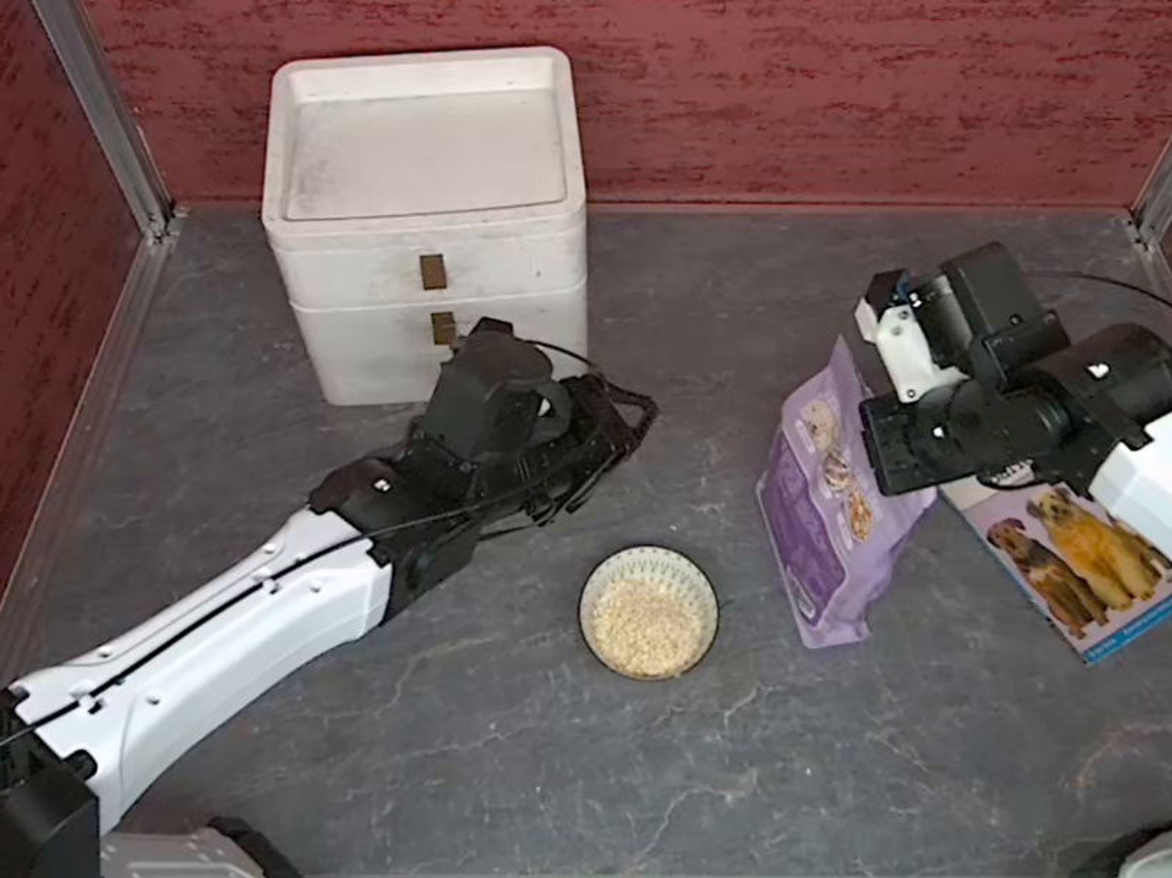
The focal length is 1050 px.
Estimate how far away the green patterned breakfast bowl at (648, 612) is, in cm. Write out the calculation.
Edge pixels: (575, 612), (720, 612)
Physical size ~ 12.1 cm
Apparent size = 720 - 575 = 145 px
Distance from the camera = focal length * physical size / apparent size = 1050 * 12.1 / 145 = 87.6 cm
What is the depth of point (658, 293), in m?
1.15
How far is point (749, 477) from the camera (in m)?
1.01
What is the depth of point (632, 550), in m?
0.89
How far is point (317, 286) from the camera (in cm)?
92.0
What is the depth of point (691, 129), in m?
1.18
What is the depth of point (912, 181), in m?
1.25
